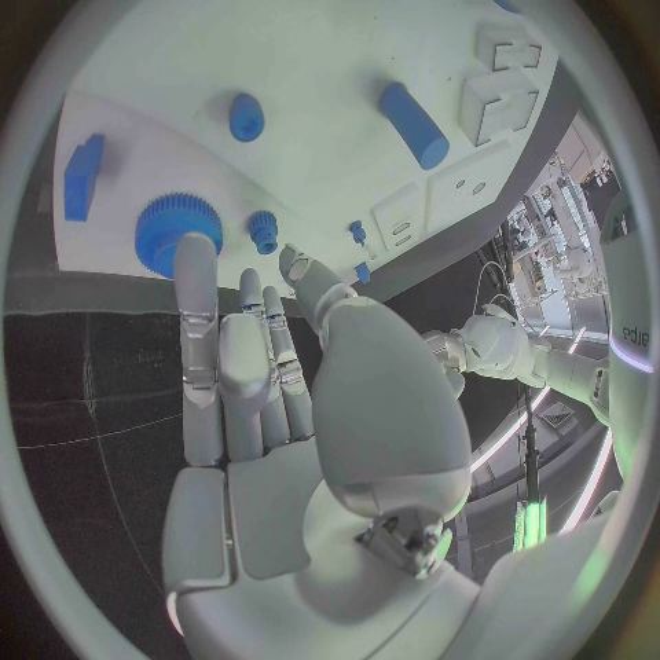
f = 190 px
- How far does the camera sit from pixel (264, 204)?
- Maybe 11.9 centimetres.
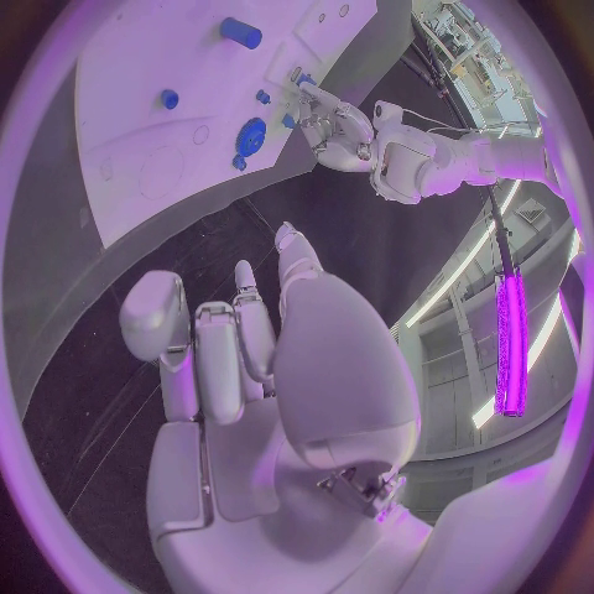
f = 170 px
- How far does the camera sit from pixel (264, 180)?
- Maybe 42.1 centimetres.
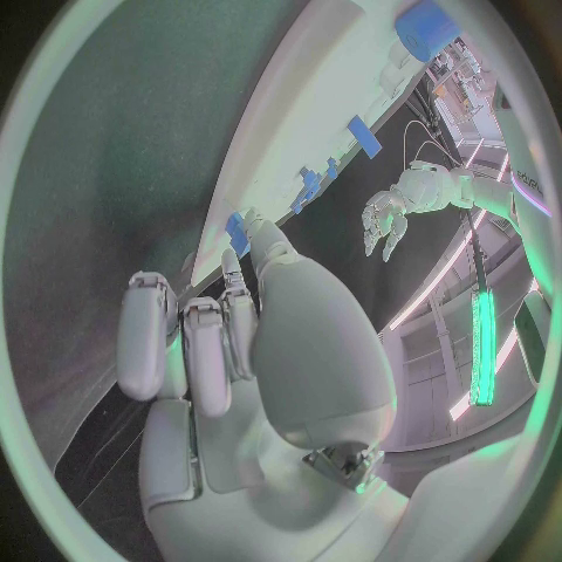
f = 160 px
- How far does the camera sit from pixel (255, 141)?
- Maybe 6.4 centimetres.
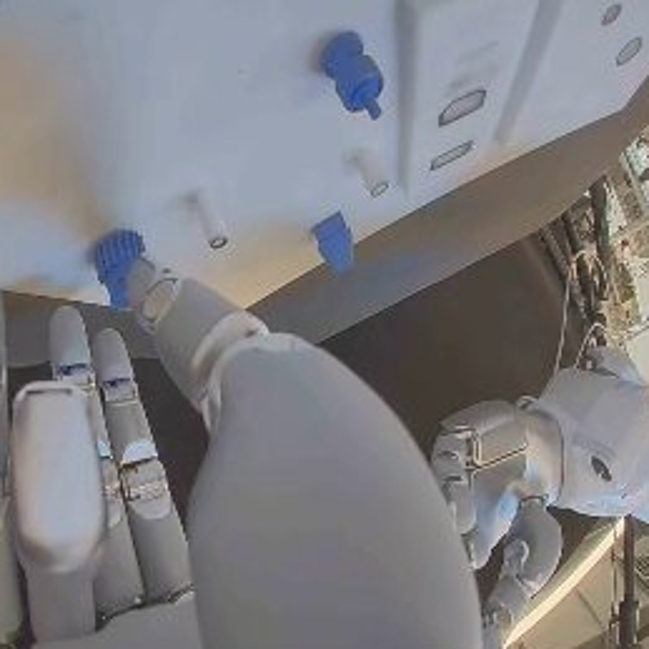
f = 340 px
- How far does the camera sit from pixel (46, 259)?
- Maybe 10.1 centimetres.
